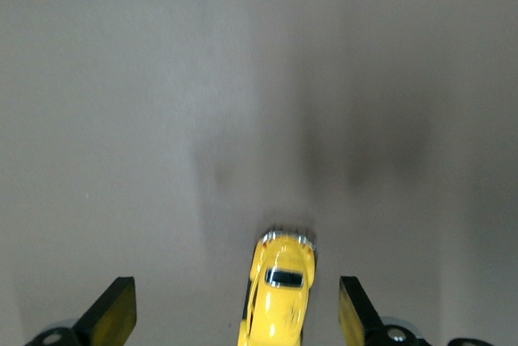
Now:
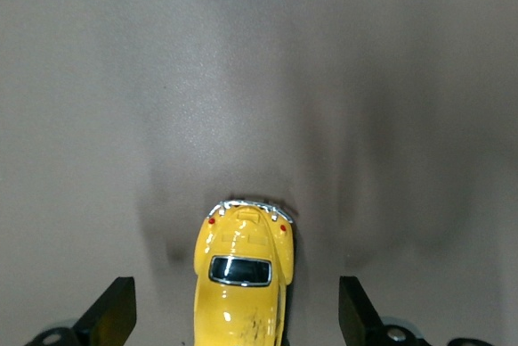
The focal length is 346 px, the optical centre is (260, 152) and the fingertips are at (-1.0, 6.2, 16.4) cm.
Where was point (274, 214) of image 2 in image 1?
[303, 243]
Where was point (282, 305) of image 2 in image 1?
[306, 301]
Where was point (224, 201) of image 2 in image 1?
[270, 231]
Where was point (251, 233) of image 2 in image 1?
[289, 254]
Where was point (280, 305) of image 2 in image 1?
[305, 301]
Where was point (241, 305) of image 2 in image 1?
[283, 300]
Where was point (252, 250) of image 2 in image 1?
[290, 264]
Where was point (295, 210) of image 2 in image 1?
[315, 237]
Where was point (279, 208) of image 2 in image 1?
[305, 235]
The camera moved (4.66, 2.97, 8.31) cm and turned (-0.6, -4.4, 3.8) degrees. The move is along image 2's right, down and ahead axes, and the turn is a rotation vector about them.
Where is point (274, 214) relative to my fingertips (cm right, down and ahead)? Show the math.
In image 1: (303, 243)
Lens distortion: small
Corrected for the turn = (303, 243) rotated by (0.6, 4.4, -3.8) degrees = (336, 236)
Parallax in x = 336 - 274 = 62 px
Pixels from centre = 336 - 260 = 76 px
Depth = (focal length * move right - pixels from centre * move ahead) / parallax = (346 * 4.66 - 76 * 8.31) / 62 = (1612.36 - 631.56) / 62 = 980.8 / 62 = 15.8 cm
Right of the camera = (x - centre x) * depth / focal length = (274 - 260) * 15.8 / 346 = 0.6 cm
Down from the camera = (y - centre y) * depth / focal length = (214 - 152) * 15.8 / 346 = 2.8 cm
From the fingertips = (right, down, depth) - fingertips = (0.6, 2.8, 15.8) - (-1.0, 6.2, 16.4) = (1.6, -3.4, -0.6) cm
Between the fingers? no
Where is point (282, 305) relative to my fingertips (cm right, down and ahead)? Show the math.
In image 1: (306, 301)
Lens distortion: small
Corrected for the turn = (306, 301) rotated by (0.6, 4.4, -3.8) degrees = (343, 295)
Parallax in x = 343 - 282 = 61 px
Pixels from centre = 343 - 260 = 83 px
Depth = (focal length * move right - pixels from centre * move ahead) / parallax = (346 * 4.66 - 83 * 8.31) / 61 = (1612.36 - 689.73) / 61 = 922.63 / 61 = 15.1 cm
Right of the camera = (x - centre x) * depth / focal length = (282 - 260) * 15.1 / 346 = 1.0 cm
Down from the camera = (y - centre y) * depth / focal length = (305 - 152) * 15.1 / 346 = 6.7 cm
From the fingertips = (right, down, depth) - fingertips = (1.0, 6.7, 15.1) - (-1.0, 6.2, 16.4) = (2.0, 0.5, -1.3) cm
Between the fingers? maybe
